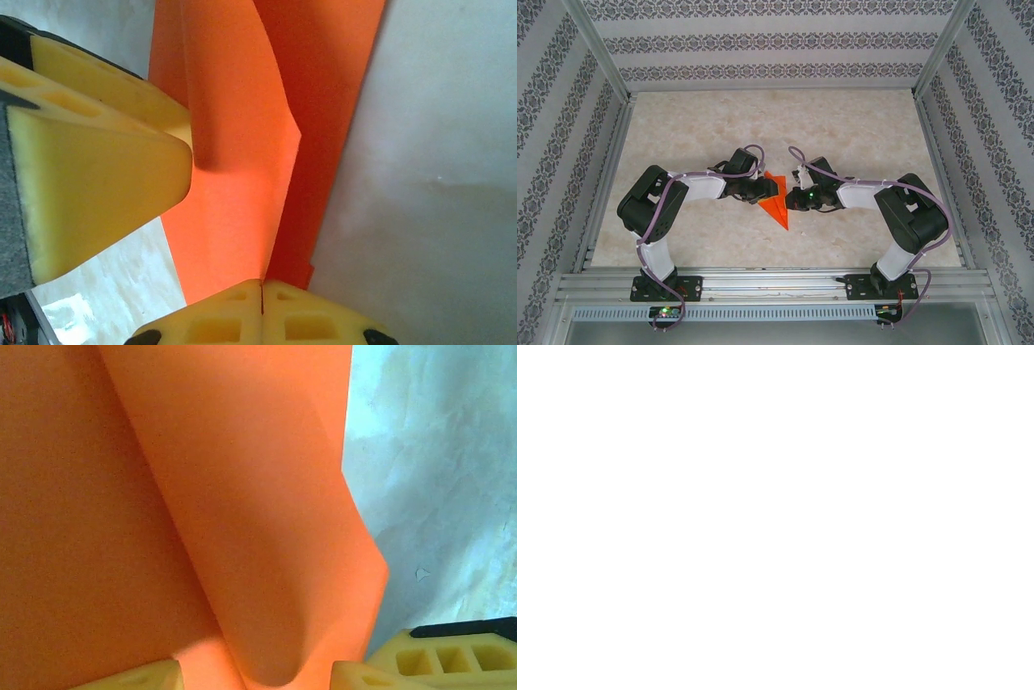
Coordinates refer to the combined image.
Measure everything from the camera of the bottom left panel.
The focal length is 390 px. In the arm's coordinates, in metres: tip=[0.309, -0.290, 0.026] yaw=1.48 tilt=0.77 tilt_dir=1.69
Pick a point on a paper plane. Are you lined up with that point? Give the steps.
Paper plane: at (92, 545)
Going straight down, the gripper lands at: (235, 666)
Offset right in the image ~ -0.031 m
Offset up in the image ~ 0.037 m
Image right, in the arm's axes = (cos(yaw), sin(yaw)) = (cos(1.48), sin(1.48)) = (0.091, 0.996)
Image up, in the arm's axes = (-sin(yaw), cos(yaw)) = (-0.996, 0.091)
Move = offset right * image right + offset up * image up = -0.031 * (0.091, 0.996) + 0.037 * (-0.996, 0.091) = (-0.040, -0.028) m
Target = tip + move = (0.309, -0.290) + (-0.040, -0.028) = (0.269, -0.318) m
Distance to move = sqrt((-0.040)**2 + (-0.028)**2) = 0.049 m
Lined up (within 0.02 m)? 0.049 >= 0.02, so no
